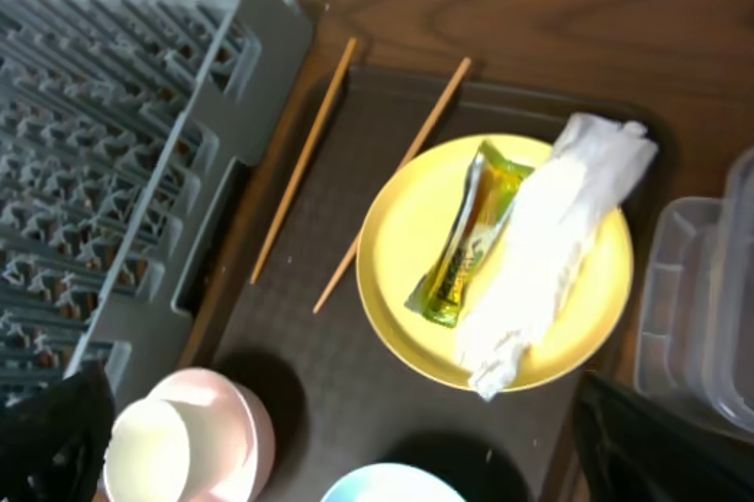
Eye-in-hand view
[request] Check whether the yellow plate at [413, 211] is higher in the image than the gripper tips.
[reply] Yes.
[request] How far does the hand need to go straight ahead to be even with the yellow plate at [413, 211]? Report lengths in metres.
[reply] Roughly 0.275 metres.
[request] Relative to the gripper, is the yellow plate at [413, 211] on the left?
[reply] No.
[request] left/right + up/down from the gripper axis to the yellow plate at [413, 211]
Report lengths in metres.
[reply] Right by 0.059 metres, then down by 0.063 metres.
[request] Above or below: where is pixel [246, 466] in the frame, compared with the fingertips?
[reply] Below.
